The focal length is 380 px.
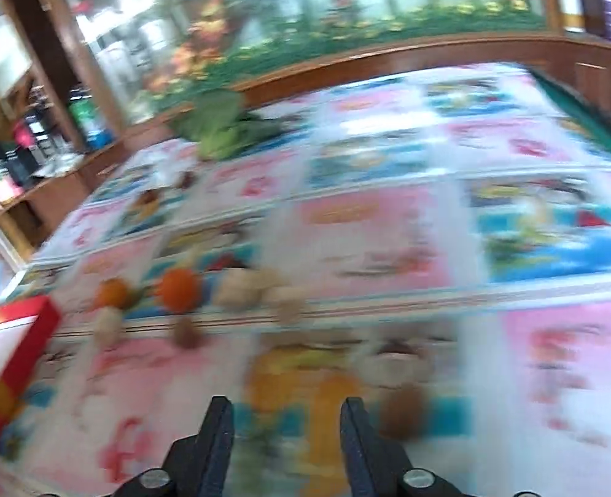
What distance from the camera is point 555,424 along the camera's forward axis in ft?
0.403

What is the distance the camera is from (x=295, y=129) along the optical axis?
530mm

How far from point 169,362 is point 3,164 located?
1.826m

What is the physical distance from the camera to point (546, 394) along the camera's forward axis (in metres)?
0.136

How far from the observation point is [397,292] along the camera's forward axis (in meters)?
0.217

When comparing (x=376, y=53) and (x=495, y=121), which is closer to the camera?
(x=495, y=121)

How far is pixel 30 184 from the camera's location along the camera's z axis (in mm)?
1456

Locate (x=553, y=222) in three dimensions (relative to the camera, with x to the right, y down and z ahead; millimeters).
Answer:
(173, -25, 224)

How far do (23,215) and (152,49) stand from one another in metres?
1.298

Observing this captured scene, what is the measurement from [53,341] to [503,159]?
451 mm

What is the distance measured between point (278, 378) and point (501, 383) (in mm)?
114

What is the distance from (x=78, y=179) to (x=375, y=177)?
58.65 inches

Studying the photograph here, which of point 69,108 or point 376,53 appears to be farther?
point 69,108

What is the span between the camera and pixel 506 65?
49.0 cm

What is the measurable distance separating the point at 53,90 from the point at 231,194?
1537 mm

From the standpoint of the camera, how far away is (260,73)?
128.2cm

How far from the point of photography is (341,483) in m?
0.134

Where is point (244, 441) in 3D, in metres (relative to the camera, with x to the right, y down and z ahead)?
(-0.029, 0.092, 0.164)

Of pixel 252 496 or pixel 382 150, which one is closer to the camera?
pixel 252 496

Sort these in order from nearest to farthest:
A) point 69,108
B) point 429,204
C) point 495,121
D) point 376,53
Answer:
point 429,204
point 495,121
point 376,53
point 69,108

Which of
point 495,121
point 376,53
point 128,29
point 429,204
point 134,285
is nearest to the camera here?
point 429,204

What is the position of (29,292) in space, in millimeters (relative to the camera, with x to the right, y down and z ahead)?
(-363, 44, 402)

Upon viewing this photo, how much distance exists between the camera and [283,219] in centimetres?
32.5
